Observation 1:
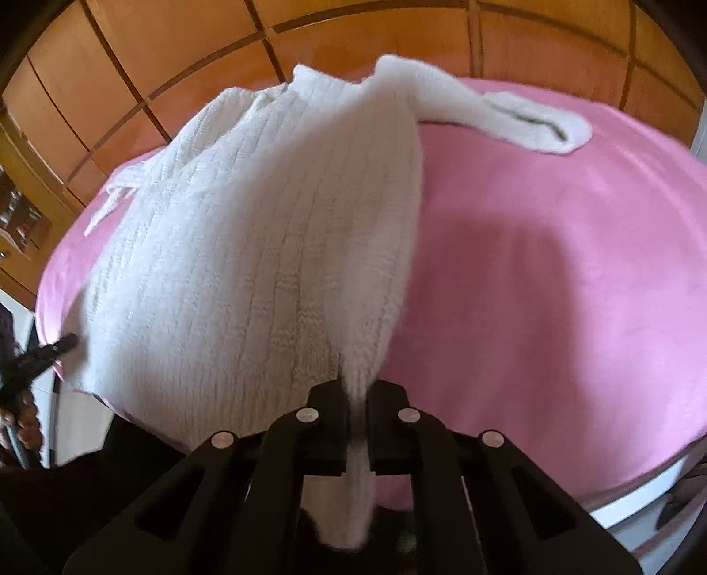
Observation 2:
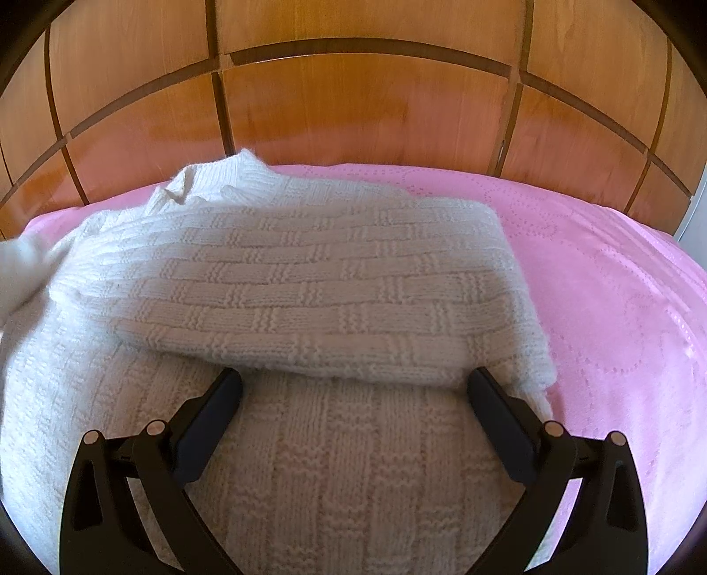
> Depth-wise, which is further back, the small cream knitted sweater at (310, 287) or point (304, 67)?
Point (304, 67).
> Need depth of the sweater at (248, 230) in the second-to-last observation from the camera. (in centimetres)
17.0 cm.
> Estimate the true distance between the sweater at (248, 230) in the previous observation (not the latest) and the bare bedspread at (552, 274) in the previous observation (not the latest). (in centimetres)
21.2 cm.
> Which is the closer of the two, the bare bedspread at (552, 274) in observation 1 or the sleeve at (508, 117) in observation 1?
The bare bedspread.
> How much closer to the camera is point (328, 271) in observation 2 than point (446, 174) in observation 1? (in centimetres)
8.1 cm.
